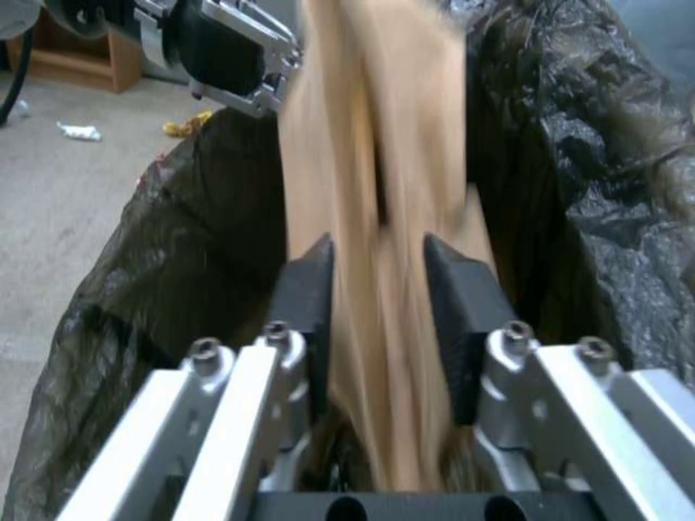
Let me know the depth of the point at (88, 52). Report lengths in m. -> 1.451 meters from the camera.
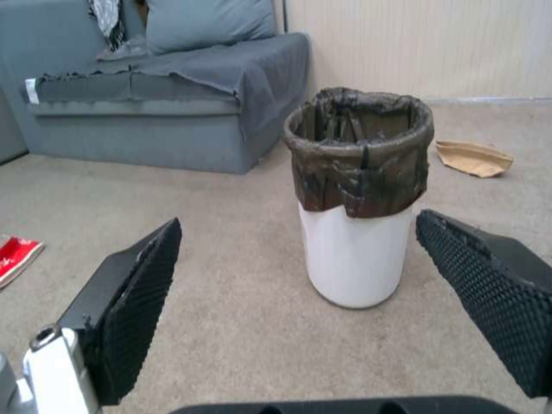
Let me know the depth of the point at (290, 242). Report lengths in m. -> 0.653 meters from the camera.
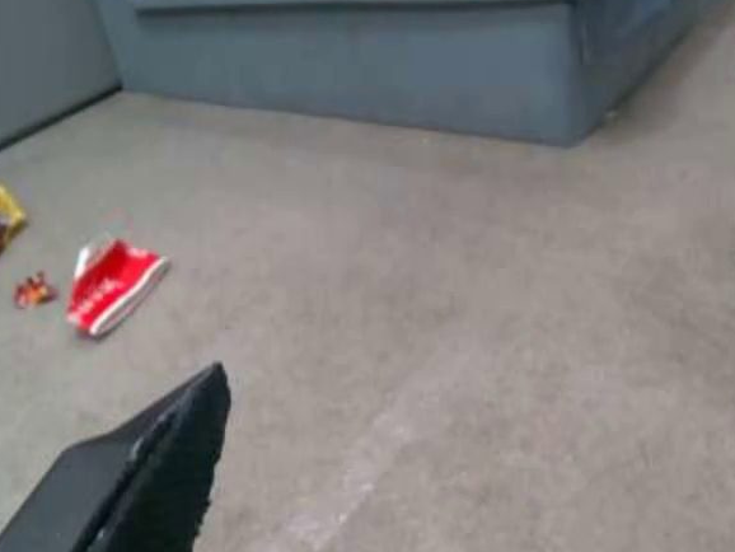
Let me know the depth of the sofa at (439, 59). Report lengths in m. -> 1.082 meters from the camera.
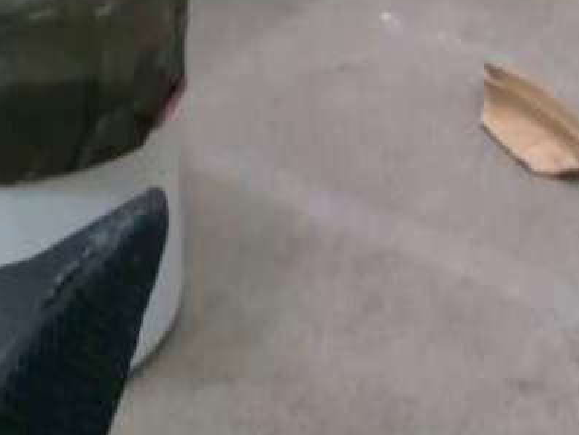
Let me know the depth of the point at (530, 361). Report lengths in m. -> 0.556 meters from the camera.
